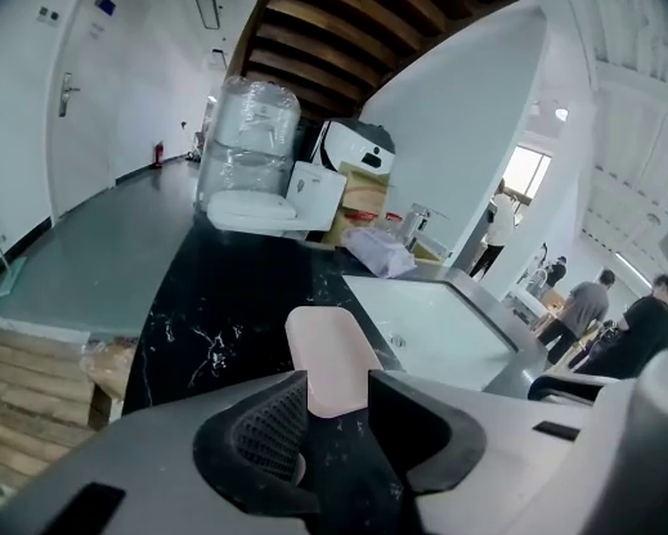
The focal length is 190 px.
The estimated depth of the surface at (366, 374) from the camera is 18.7 centimetres.
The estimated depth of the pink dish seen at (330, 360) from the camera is 18.7 centimetres.
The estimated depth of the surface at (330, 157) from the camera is 125.9 centimetres.
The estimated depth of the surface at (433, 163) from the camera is 116.7 centimetres.
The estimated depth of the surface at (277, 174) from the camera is 121.0 centimetres.
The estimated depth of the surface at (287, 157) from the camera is 119.3 centimetres.
